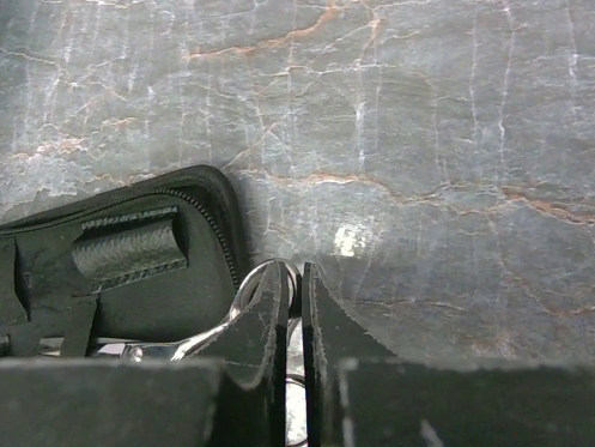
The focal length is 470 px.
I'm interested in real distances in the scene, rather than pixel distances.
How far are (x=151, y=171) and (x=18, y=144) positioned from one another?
0.096 m

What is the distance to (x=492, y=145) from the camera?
137 millimetres

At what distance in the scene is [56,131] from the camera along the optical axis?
0.229 meters

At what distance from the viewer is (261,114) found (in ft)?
0.572

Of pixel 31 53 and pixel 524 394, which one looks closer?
pixel 524 394

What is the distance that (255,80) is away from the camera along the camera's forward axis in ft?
0.576

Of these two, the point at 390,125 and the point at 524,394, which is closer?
the point at 524,394

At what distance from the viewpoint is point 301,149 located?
0.167m

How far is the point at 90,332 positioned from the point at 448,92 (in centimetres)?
17.1

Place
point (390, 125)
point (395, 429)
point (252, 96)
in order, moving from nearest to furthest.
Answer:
point (395, 429) < point (390, 125) < point (252, 96)

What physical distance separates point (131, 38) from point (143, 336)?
0.129 meters

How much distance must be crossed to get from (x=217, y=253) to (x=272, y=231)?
0.074ft

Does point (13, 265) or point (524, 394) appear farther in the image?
point (13, 265)

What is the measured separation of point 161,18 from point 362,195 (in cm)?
12.0

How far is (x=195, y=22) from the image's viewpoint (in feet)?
0.622

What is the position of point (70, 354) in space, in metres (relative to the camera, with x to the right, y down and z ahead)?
(-0.098, 0.056, 0.202)

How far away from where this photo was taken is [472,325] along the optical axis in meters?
0.139

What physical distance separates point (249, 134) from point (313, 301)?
0.281 ft

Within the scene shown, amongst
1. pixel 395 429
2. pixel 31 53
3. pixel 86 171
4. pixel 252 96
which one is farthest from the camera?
pixel 31 53

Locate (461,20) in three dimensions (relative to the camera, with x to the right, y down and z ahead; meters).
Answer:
(0.051, -0.062, 0.141)

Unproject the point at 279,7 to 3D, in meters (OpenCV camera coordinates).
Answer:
(-0.007, -0.080, 0.171)

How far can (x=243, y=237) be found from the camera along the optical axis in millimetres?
176

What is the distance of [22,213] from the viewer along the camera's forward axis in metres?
0.240
